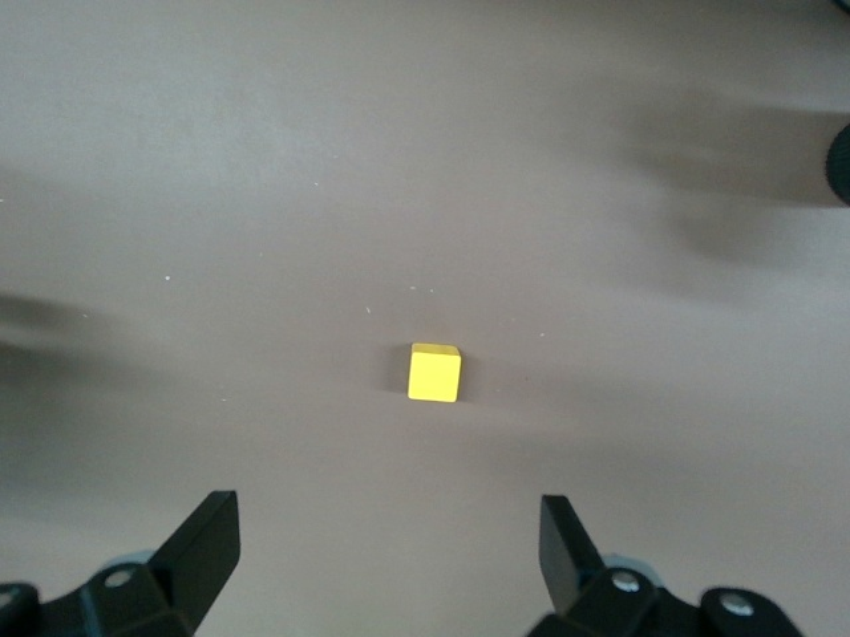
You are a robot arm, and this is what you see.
**How far does the hand have to reach forward to get level with the yellow block?
A: 23.6cm
B: 35.7cm
C: 15.5cm**
B: 35.7cm

**What lateral offset do the fingertips have to make up to be aligned with the yellow block?
A: 2.1cm to the right
B: 2.1cm to the left**
A: 2.1cm to the right

